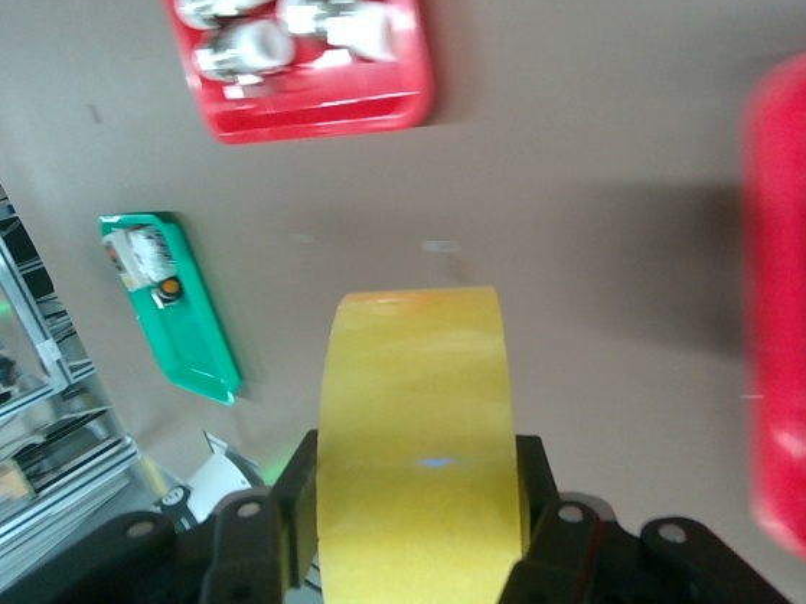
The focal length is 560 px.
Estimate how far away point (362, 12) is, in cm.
41.4
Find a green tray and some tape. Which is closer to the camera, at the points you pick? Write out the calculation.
Green tray: at (183, 333), depth ≈ 96.2 cm
Tape: at (418, 477), depth ≈ 13.3 cm
Comparison: 13.3 < 96.2
Closer to the camera: tape
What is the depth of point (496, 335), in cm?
15.4
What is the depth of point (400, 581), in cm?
13.1
